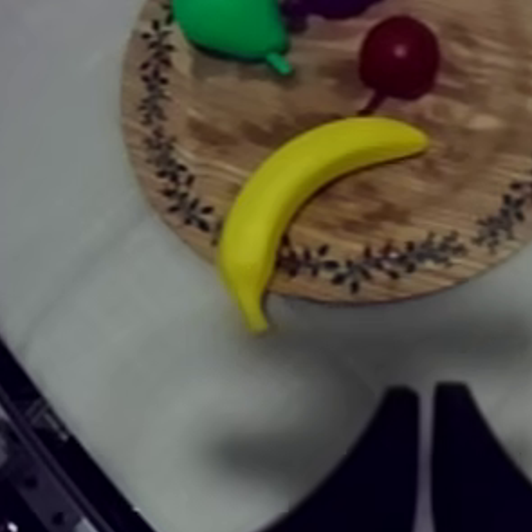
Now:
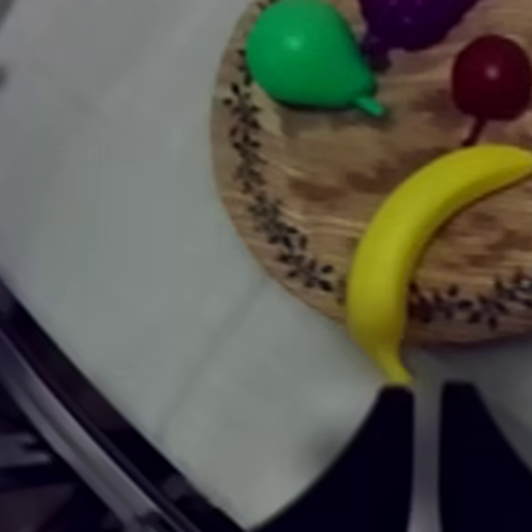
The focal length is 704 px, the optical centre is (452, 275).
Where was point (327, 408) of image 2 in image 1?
[184, 346]
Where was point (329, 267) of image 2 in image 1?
[209, 208]
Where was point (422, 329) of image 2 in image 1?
[287, 281]
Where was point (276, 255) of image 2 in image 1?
[162, 188]
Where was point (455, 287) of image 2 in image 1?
[325, 247]
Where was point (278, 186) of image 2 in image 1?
[176, 124]
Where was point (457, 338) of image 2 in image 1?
[318, 296]
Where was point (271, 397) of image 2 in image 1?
[133, 327]
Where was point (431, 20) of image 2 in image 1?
out of view
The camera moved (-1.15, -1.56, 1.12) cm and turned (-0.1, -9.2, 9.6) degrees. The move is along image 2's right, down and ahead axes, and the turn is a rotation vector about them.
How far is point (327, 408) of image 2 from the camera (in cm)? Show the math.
In image 1: (184, 346)
Lens distortion: too large to triangulate
Depth ≈ 39.0 cm
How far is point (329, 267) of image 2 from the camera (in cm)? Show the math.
In image 1: (209, 208)
Lens distortion: too large to triangulate
Depth ≈ 39.5 cm
